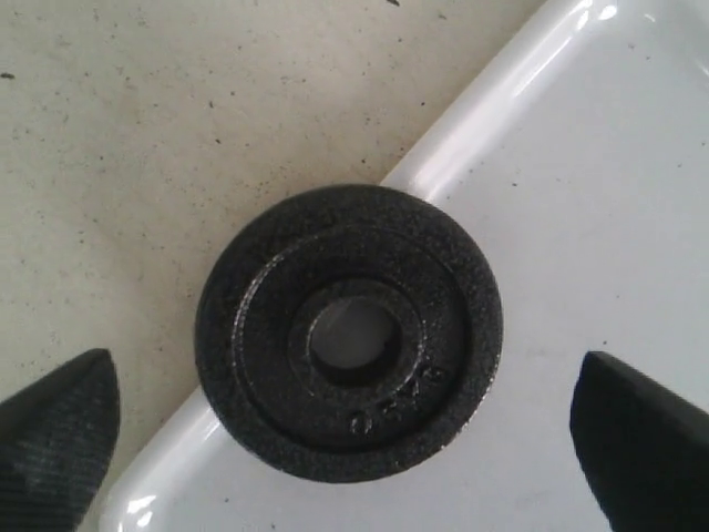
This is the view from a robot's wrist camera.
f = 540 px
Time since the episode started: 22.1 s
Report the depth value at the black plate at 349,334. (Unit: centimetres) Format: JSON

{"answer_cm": 17.3}

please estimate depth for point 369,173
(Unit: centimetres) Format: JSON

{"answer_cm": 18.0}

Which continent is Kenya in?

Africa

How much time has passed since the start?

22.1 seconds

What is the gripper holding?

Nothing; its fingers are open.

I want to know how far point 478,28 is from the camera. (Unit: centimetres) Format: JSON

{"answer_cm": 17.7}

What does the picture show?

A round black weight plate with a hole in its centre rests across the rim of a white tray on a speckled, off-white surface, with two dark gripper fingers at the sides.

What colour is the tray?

The tray is white.

